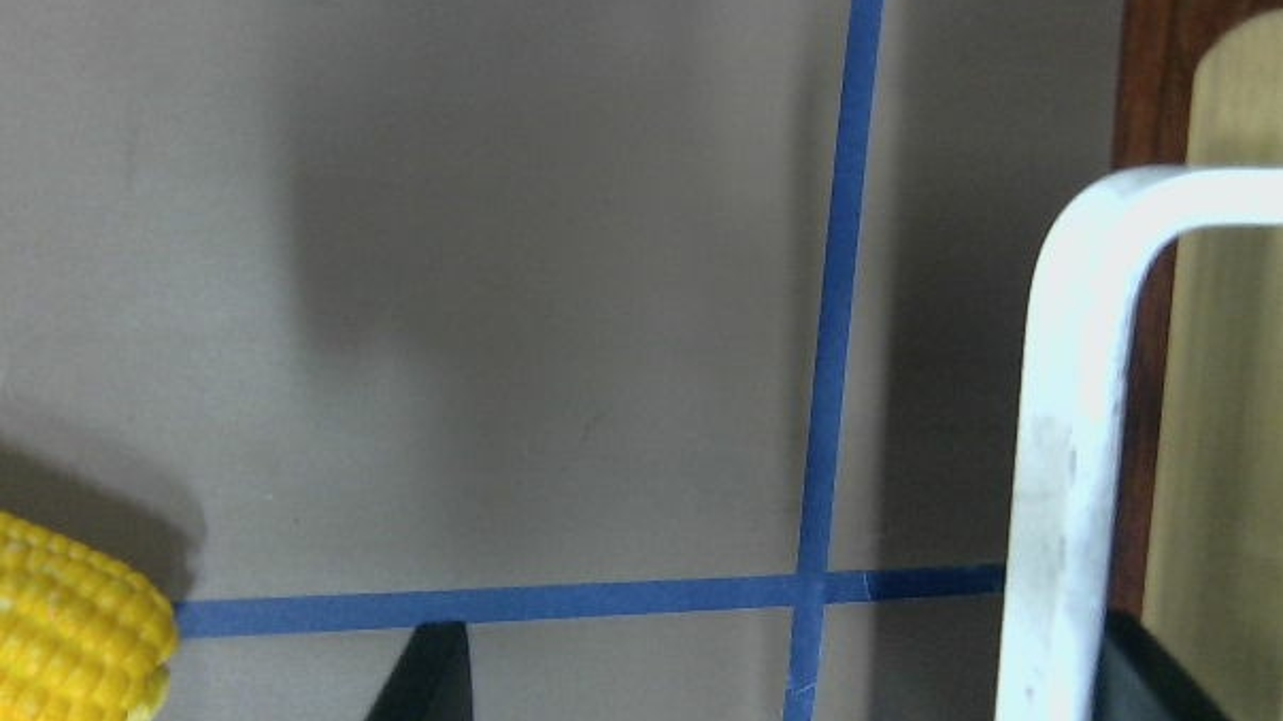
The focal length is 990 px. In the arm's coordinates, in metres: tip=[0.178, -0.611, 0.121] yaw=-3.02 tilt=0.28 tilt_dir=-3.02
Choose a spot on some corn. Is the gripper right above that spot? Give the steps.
Corn: at (88, 630)
Going straight down, the gripper lands at: (616, 445)
Gap right in the picture ≈ -0.121 m
Gap up in the picture ≈ -0.016 m
Picture right, in the arm's axes = (cos(yaw), sin(yaw)) = (cos(-3.02), sin(-3.02)) = (-0.993, -0.121)
Picture up, in the arm's axes = (-sin(yaw), cos(yaw)) = (0.121, -0.993)
Move = gap right × picture right + gap up × picture up = -0.121 × (-0.993, -0.121) + (-0.016) × (0.121, -0.993) = (0.118, 0.031) m
Goal = tip + move = (0.178, -0.611) + (0.118, 0.031) = (0.296, -0.580) m
Distance to move = √(0.118² + 0.031²) = 0.122 m
Lined up (within 0.02 m)? 0.122 ≥ 0.02, so no
